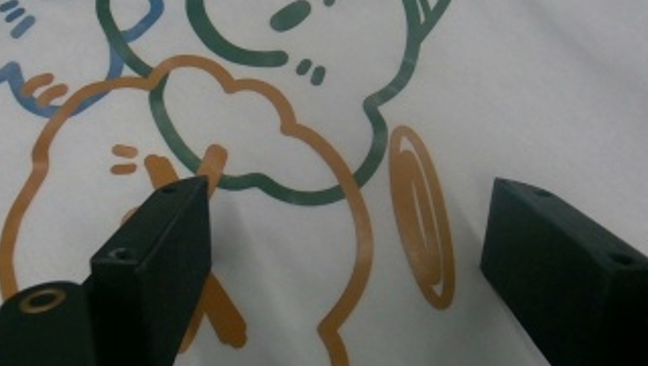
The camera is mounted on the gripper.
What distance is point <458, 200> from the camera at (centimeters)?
11.0cm or so.
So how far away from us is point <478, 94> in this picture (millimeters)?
Its depth is about 121mm.
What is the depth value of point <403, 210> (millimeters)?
About 109mm from the camera.
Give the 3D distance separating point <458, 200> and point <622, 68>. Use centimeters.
It comes to 6.4cm.
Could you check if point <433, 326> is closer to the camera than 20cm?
yes
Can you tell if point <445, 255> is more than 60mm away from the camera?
yes
